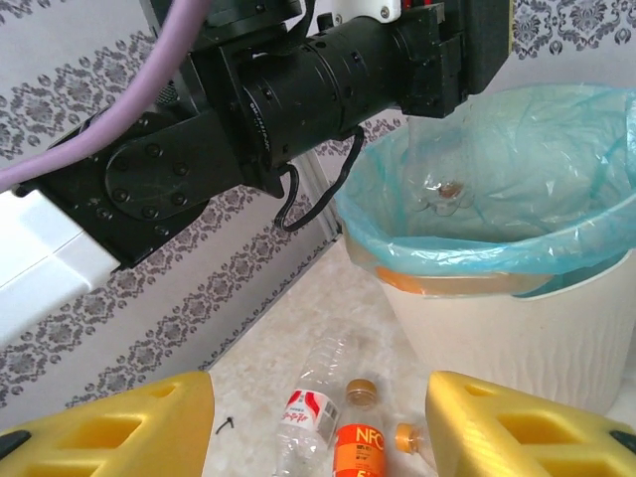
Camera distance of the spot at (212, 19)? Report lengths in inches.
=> 6 inches.
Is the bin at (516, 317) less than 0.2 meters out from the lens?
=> No
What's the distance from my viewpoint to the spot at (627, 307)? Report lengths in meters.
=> The spot at (627, 307) sits about 0.31 meters away.
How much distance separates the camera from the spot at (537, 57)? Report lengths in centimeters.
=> The spot at (537, 57) sits about 45 centimeters away.
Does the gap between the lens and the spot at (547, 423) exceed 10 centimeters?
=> No
